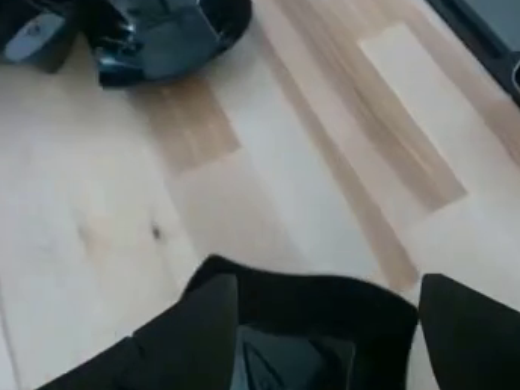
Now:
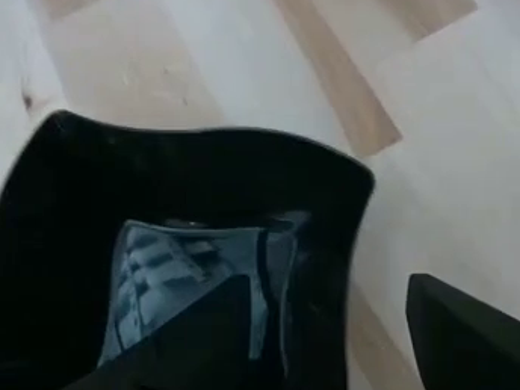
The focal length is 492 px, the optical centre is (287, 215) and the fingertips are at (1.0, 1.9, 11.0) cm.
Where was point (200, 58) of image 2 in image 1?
[285, 215]
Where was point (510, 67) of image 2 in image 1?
[489, 236]
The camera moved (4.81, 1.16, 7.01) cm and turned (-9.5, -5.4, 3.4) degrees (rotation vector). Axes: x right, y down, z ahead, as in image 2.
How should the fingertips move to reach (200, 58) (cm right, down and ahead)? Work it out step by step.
In image 1: (285, 215)
Lens distortion: small
With the camera's turn undone = (285, 215) rotated by (9.5, 5.4, -3.4) degrees = (329, 131)
Shift in x = 329 - 200 = 129 px
Pixels from centre = 329 - 287 = 42 px
Depth = (focal length × move right - pixels from centre × move ahead) / shift = (492 × 4.81 - 42 × 7.01) / 129 = (2366.52 - 294.42) / 129 = 2072.1 / 129 = 16.1 cm
Right of the camera = (x - centre x) × depth / focal length = (200 - 287) × 16.1 / 492 = -2.8 cm
Down from the camera = (y - centre y) × depth / focal length = (58 - 215) × 16.1 / 492 = -5.1 cm
Offset = (right, down, depth) - fingertips = (-2.8, -5.1, 16.1) - (1.0, 1.9, 11.0) = (-3.8, -7.0, 5.1) cm
Would the fingertips close on that exact spot? no
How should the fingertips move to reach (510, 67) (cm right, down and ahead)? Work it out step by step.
In image 1: (489, 236)
Lens distortion: small
With the camera's turn undone = (489, 236) rotated by (9.5, 5.4, -3.4) degrees = (546, 139)
Shift in y = 139 - 67 = 72 px
Pixels from centre = 139 - 215 = -76 px
Depth = (focal length × move down - pixels from centre × move ahead) / shift = (492 × 1.16 - (-76) × 7.01) / 72 = (570.72 - (-532.76)) / 72 = 1103.48 / 72 = 15.3 cm
Right of the camera = (x - centre x) × depth / focal length = (510 - 287) × 15.3 / 492 = 6.9 cm
Down from the camera = (y - centre y) × depth / focal length = (67 - 215) × 15.3 / 492 = -4.6 cm
Offset = (right, down, depth) - fingertips = (6.9, -4.6, 15.3) - (1.0, 1.9, 11.0) = (5.9, -6.5, 4.3) cm
Would the fingertips close on that exact spot? no
